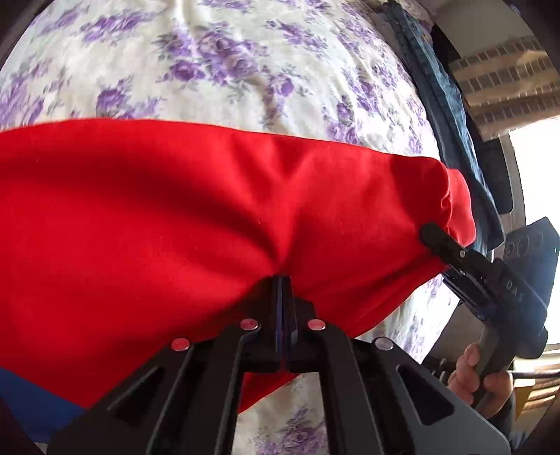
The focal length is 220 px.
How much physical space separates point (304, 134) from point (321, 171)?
0.026m

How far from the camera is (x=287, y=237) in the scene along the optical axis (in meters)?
0.105

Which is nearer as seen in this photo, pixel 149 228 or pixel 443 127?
pixel 149 228

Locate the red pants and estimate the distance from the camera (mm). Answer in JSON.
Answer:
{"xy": [174, 217], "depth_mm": 80}

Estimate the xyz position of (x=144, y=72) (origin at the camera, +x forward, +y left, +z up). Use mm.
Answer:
(74, 70, 83)

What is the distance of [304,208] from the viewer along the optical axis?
4.24 inches

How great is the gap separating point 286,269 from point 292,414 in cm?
9.6

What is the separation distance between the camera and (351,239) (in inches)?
4.54

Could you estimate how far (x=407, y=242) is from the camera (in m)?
0.130

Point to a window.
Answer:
[539,209]

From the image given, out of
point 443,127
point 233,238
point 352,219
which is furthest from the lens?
point 443,127

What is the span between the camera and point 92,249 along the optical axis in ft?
0.204

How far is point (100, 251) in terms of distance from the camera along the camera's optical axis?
0.064 m

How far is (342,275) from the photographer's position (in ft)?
0.383

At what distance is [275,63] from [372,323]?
0.622 feet

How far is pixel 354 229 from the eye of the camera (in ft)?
0.380

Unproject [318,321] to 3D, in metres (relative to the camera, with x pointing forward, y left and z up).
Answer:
(0.076, -0.016, -0.035)

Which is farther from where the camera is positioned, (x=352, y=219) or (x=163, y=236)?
(x=352, y=219)

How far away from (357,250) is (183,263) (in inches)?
3.64
